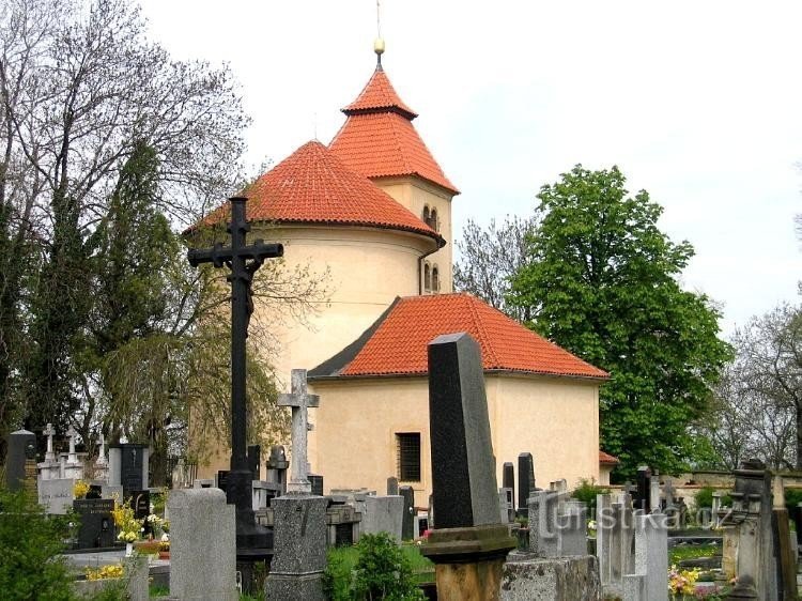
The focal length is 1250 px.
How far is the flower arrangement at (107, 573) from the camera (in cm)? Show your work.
Edges: (85, 573), (123, 570)
Actual size ≈ 33.7 cm
Apparent size = √((123 - 85)² + (573 - 570)²) = 38 px
Distance from the camera = focal length × actual size / apparent size = 1250 × 33.7 / 38 = 1108.6 cm
